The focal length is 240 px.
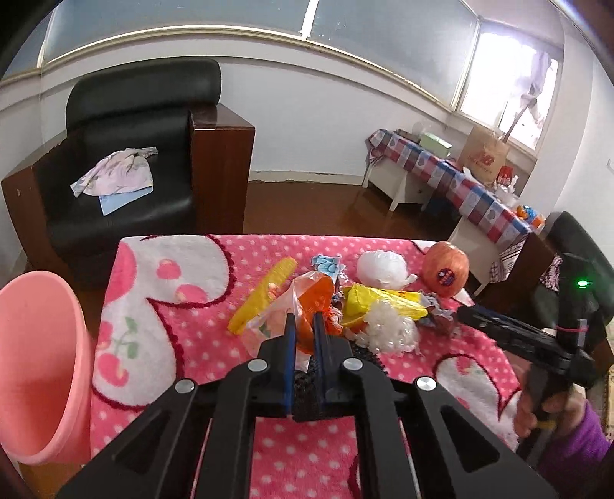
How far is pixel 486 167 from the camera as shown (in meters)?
1.14

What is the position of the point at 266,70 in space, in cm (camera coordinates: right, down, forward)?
(-21.7, -105.8, 99.1)

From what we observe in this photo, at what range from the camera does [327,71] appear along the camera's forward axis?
1079 mm

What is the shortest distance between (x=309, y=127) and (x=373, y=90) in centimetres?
56.0

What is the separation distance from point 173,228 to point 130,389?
581 millimetres

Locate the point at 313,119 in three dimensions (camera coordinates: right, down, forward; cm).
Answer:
(5.5, -91.3, 133.6)

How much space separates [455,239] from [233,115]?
1355mm

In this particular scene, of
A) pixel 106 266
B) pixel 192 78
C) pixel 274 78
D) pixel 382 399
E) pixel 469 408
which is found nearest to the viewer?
pixel 382 399

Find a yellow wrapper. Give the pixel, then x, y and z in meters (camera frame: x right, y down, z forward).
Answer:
(377, 303), at (0.059, 0.035, 0.185)

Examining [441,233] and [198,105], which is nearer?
[198,105]

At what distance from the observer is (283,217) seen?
4.221 ft

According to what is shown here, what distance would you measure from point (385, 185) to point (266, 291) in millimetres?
1731

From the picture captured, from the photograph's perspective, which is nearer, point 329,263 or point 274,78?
point 329,263

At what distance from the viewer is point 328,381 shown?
73 mm

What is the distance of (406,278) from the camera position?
27.4 cm

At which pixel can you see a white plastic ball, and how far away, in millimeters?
(381, 269), 262 millimeters

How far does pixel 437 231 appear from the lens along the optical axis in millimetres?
1660

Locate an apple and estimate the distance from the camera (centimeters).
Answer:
(445, 268), 28.6 centimeters

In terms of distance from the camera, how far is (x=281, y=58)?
3.061 feet

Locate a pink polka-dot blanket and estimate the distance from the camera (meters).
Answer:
[184, 337], 0.192 meters

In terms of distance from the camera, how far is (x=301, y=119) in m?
1.31

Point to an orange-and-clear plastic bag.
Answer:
[315,299]
